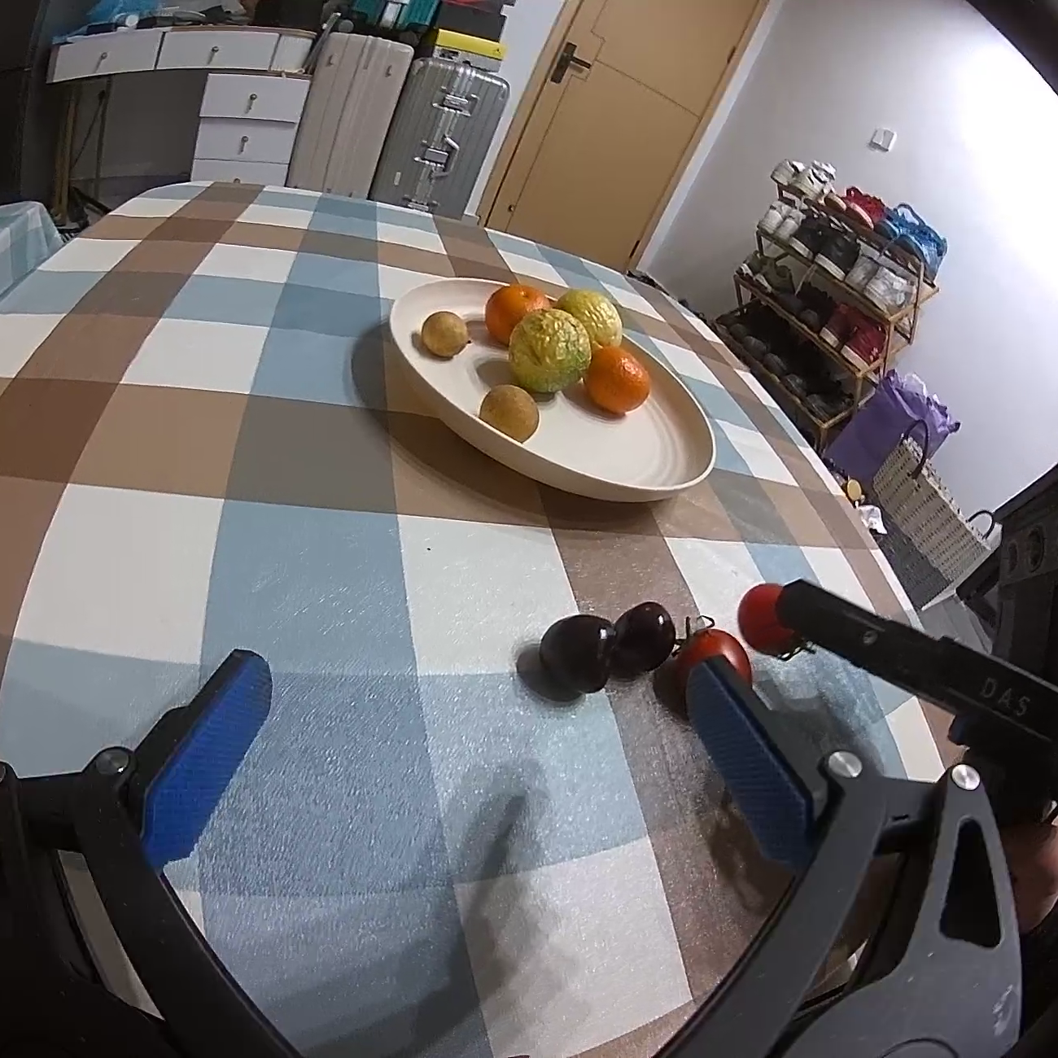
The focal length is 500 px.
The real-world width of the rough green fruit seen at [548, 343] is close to 4.4 cm.
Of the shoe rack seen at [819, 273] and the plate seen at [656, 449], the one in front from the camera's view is the plate.
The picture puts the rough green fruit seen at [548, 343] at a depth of 24.9 cm.
